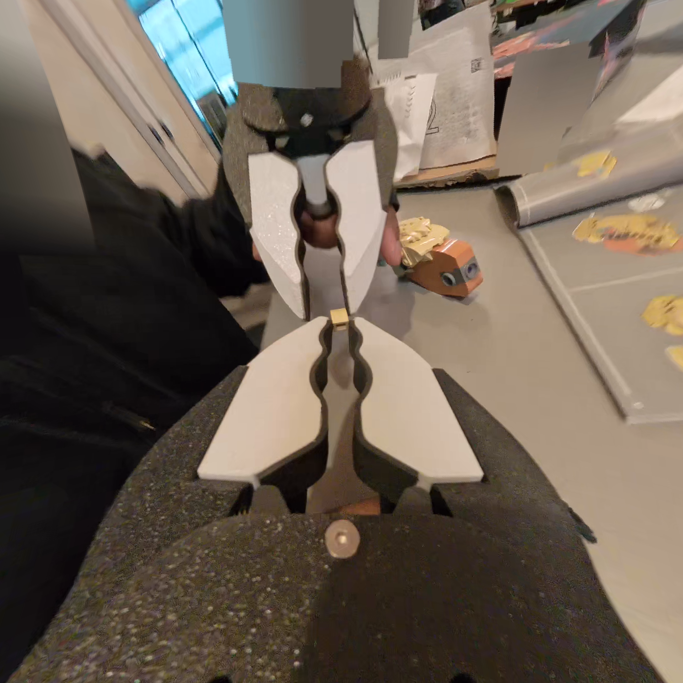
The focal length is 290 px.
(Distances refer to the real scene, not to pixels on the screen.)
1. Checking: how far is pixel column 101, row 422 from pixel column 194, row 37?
556.1 cm
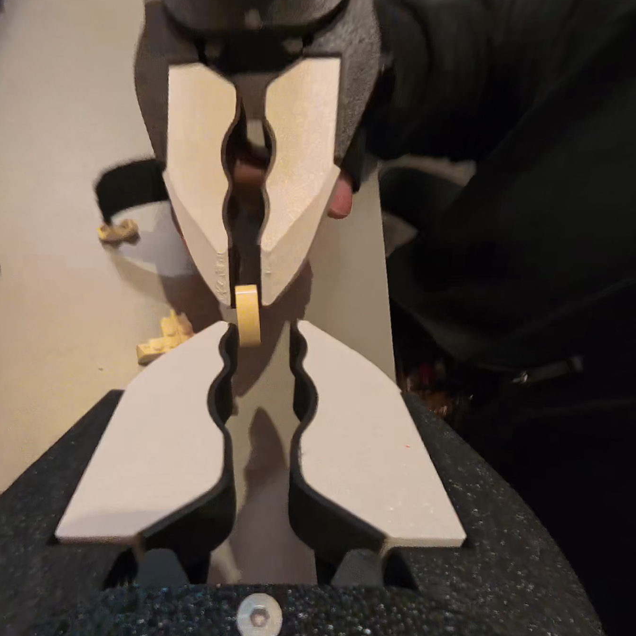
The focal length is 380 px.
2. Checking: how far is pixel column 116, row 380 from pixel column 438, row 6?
33.8 cm
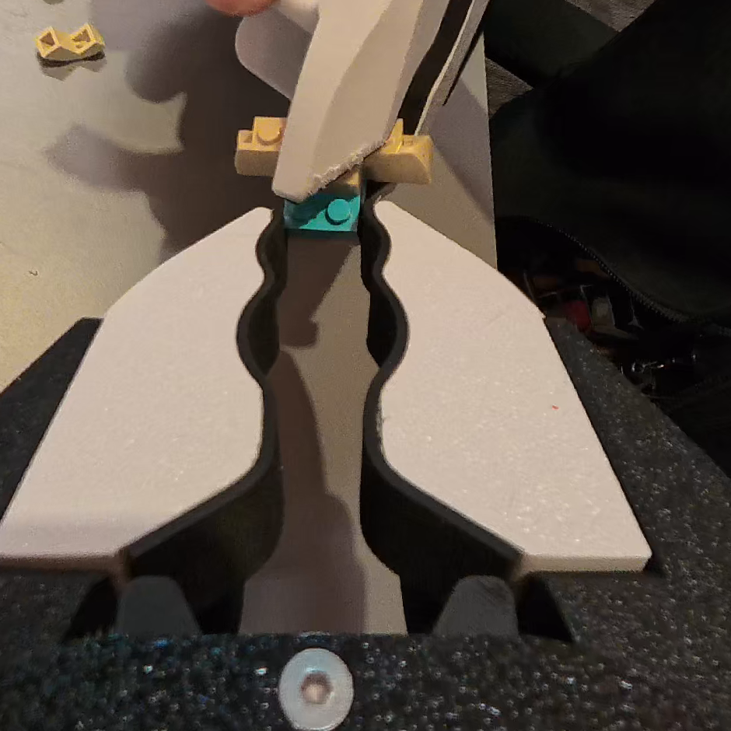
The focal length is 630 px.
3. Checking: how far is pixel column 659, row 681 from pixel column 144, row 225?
19.2 cm
